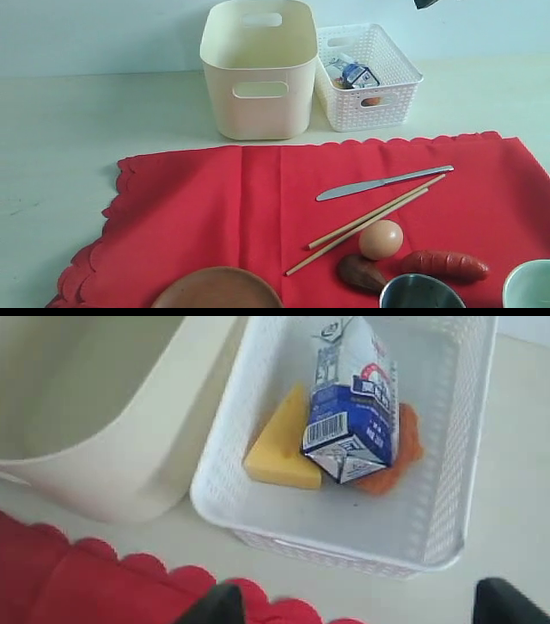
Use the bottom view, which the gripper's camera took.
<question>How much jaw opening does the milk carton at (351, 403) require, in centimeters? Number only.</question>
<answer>6.1</answer>
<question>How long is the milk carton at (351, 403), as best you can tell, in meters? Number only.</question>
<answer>0.113</answer>
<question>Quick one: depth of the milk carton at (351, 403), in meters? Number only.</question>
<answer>0.343</answer>
